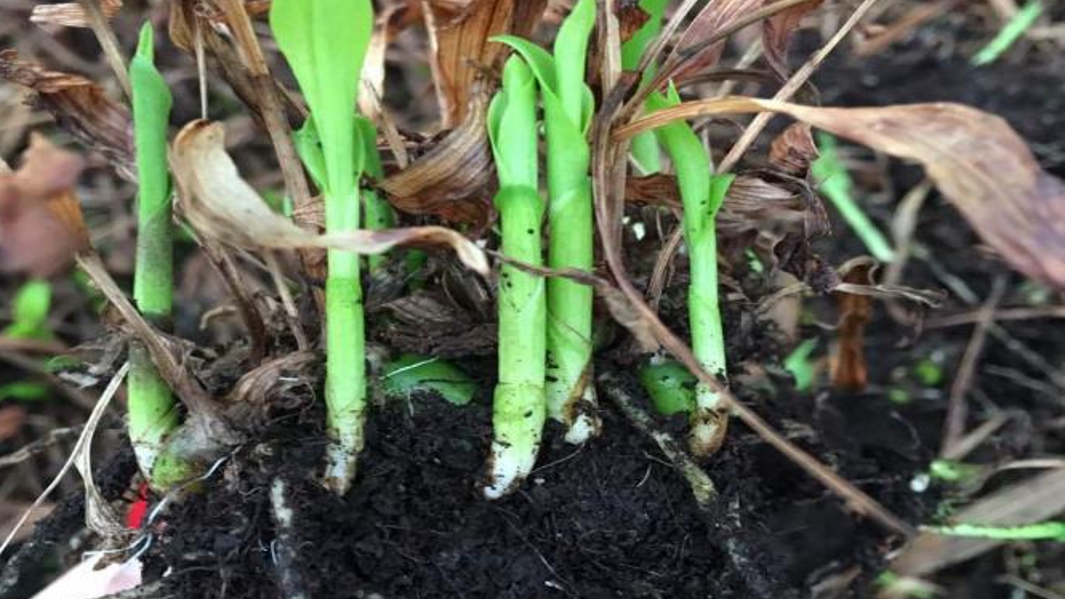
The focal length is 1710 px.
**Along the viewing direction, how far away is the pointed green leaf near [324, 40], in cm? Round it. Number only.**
23

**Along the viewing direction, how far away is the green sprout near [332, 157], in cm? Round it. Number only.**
24

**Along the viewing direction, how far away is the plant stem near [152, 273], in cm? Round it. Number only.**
27

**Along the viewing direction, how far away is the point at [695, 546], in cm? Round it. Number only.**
27

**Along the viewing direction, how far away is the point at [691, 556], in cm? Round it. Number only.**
27

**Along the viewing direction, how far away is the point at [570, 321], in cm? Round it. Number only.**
26

